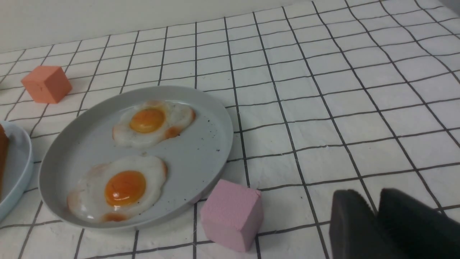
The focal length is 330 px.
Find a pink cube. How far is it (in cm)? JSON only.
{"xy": [231, 214], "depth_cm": 22.8}
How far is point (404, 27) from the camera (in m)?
0.445
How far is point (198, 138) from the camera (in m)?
0.337
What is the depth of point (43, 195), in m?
0.286
